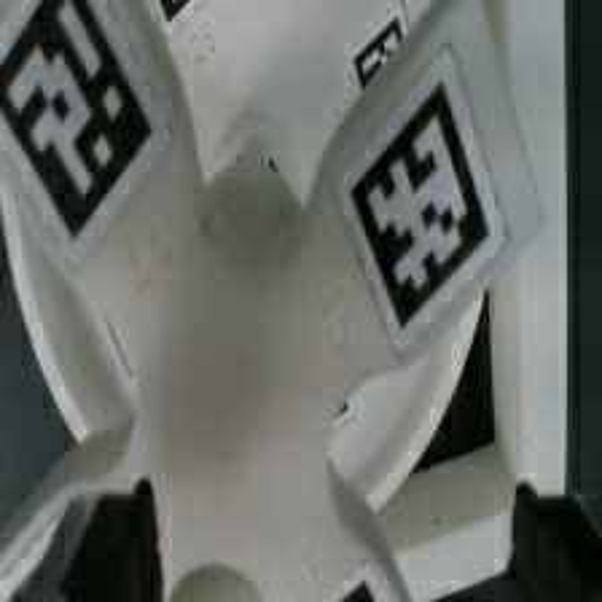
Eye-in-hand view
Q: Farther one, point [479, 253] or point [498, 33]?
A: point [498, 33]
Q: What's the camera depth reading for point [33, 412] in inches?
A: approx. 8.2 inches
Q: Please report the distance between the lens and point [9, 369]. Give it in inches.
A: approx. 8.0 inches
Q: How far does the camera sit from point [350, 417] in inches?
A: approx. 8.4 inches
Q: Tell me the distance from the viewpoint to point [399, 522]. Give it in inches.
A: approx. 8.2 inches
Q: What distance separates point [350, 267] from the camera in inches?
A: approx. 3.3 inches
